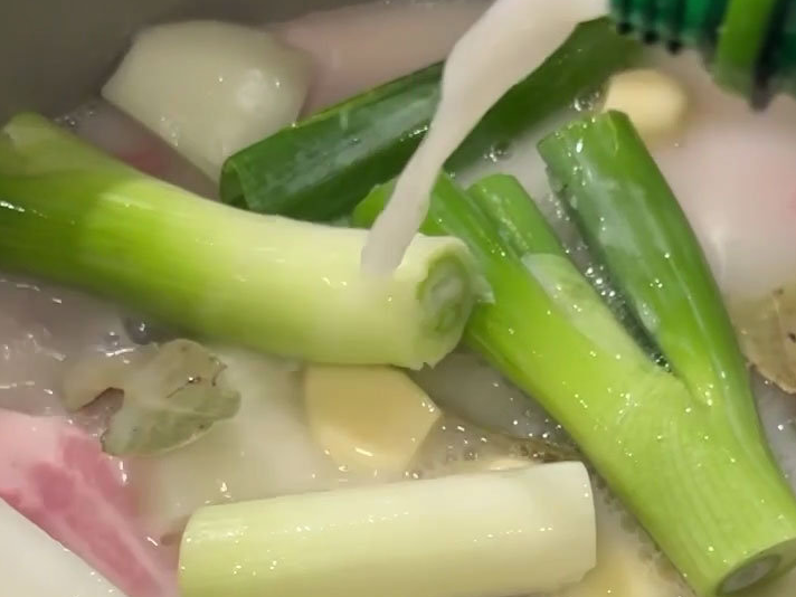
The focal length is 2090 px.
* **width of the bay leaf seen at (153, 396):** 1.8 cm
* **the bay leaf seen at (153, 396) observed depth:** 35.9 cm
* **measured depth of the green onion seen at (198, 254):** 36.3 cm
